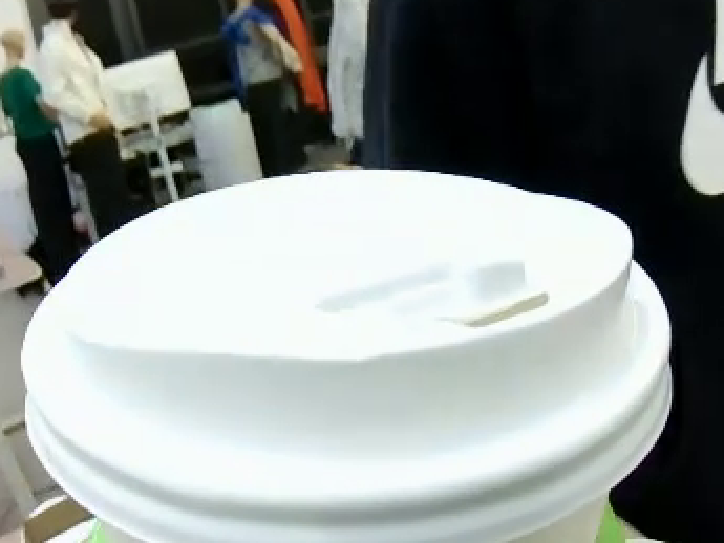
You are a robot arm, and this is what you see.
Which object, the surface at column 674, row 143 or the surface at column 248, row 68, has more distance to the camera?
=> The surface at column 248, row 68
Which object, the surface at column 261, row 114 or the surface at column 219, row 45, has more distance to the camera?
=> The surface at column 219, row 45
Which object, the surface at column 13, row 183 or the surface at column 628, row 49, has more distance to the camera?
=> The surface at column 13, row 183
